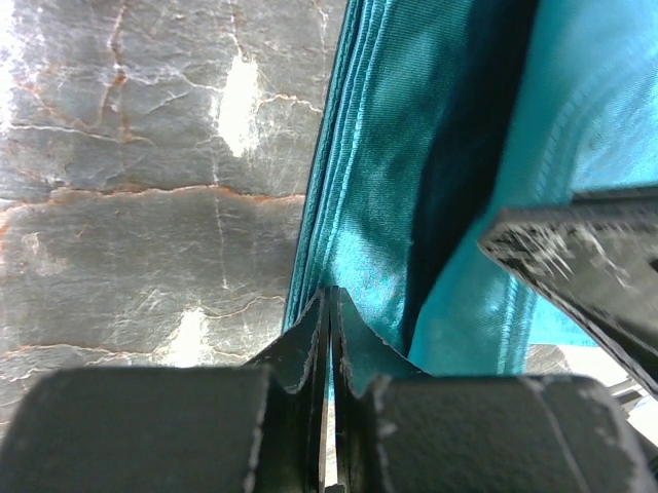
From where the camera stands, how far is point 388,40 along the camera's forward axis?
0.110 m

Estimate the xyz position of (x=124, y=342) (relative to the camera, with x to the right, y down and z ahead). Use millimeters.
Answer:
(-64, 29, 122)

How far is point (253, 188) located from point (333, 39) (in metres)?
0.045

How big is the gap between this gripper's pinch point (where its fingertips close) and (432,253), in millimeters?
46

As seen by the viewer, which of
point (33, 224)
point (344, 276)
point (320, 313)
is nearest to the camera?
point (33, 224)

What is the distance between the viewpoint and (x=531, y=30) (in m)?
0.129

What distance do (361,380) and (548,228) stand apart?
2.25 inches

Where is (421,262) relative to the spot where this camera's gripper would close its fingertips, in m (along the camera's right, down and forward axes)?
(0.036, -0.013, 0.013)

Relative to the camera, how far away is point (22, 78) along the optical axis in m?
0.079

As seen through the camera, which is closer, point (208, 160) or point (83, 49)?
point (83, 49)

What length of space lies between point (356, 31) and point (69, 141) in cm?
7.5

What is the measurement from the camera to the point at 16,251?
0.095 meters

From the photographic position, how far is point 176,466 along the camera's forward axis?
0.029 m

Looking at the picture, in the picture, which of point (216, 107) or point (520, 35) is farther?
point (520, 35)

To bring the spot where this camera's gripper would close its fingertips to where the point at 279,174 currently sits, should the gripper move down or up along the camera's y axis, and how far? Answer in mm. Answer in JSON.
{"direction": "up", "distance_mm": 40}

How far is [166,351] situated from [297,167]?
74mm

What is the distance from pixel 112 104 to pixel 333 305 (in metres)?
0.083

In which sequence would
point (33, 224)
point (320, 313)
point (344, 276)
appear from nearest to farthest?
point (33, 224) < point (320, 313) < point (344, 276)

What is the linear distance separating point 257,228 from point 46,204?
0.054 m

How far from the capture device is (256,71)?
3.92 inches

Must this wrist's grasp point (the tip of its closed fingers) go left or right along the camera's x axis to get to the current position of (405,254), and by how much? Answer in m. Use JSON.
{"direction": "right", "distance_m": 0.029}

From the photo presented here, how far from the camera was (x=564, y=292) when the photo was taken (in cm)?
9.8

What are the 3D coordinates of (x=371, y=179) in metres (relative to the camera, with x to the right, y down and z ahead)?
(0.012, -0.023, 0.132)

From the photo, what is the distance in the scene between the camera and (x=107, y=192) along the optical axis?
0.098 meters

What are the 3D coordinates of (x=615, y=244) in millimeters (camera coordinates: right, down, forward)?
(60, -1, 85)

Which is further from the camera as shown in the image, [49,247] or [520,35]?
[520,35]

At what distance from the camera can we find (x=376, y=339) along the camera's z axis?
99 mm
